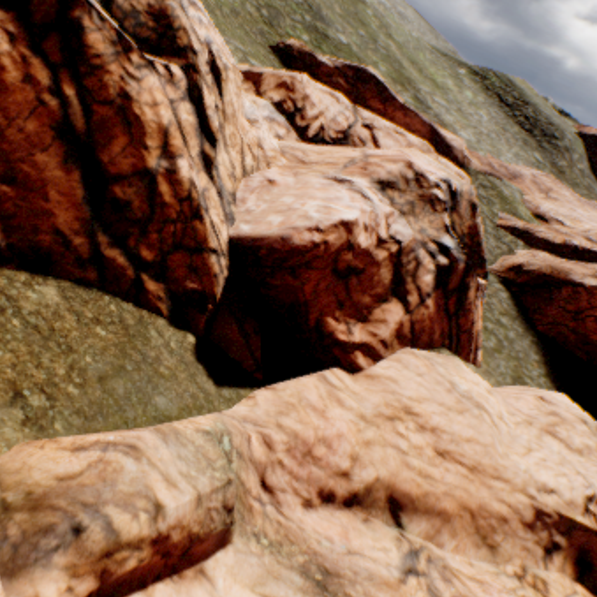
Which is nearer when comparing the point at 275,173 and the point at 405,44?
the point at 275,173

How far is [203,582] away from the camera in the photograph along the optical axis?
1208 centimetres

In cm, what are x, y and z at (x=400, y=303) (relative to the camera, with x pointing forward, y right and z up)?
(2222, 365, -17)

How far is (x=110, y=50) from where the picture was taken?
52.9 feet

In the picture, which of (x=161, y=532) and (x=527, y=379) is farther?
(x=527, y=379)

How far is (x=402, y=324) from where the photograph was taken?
22.1 meters

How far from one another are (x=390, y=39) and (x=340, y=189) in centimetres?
4584

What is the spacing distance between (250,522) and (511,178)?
149 ft

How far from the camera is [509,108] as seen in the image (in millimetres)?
69914

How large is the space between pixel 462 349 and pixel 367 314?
722 cm

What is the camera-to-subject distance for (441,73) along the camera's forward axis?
215 feet

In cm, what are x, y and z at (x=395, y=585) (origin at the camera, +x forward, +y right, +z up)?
(1447, 220, -694)

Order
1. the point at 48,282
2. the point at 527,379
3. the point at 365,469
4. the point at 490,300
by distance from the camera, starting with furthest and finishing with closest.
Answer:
1. the point at 490,300
2. the point at 527,379
3. the point at 365,469
4. the point at 48,282

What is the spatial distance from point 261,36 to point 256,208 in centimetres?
2524

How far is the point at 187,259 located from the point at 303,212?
4758 millimetres

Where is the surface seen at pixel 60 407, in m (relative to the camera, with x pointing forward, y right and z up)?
(13.22, -5.90, -2.71)

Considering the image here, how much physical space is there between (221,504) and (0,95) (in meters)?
12.2

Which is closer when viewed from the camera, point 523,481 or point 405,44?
point 523,481

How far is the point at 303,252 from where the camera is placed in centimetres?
1891

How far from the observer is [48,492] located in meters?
10.3

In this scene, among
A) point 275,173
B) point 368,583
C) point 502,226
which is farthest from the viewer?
point 502,226

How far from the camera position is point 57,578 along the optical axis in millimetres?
9253

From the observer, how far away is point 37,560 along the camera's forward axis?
361 inches
